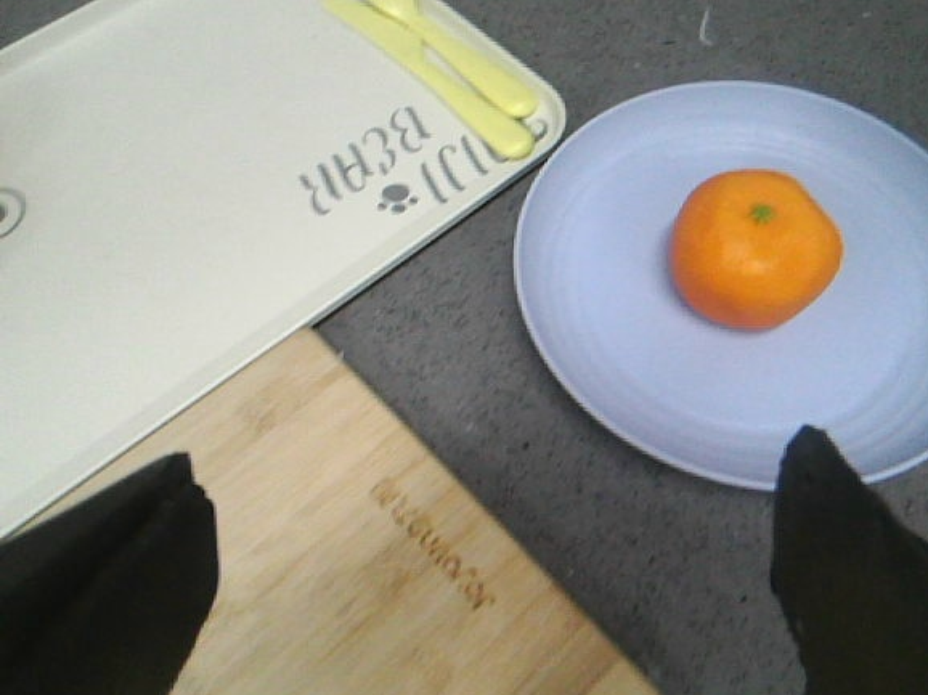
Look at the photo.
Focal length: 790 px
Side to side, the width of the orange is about 7 centimeters.
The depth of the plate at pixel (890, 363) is 36 centimeters.
